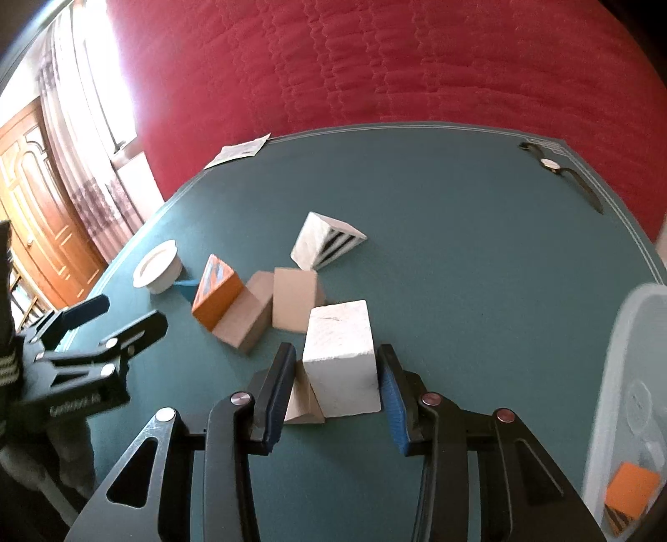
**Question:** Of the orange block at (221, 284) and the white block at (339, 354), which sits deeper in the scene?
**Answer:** the orange block

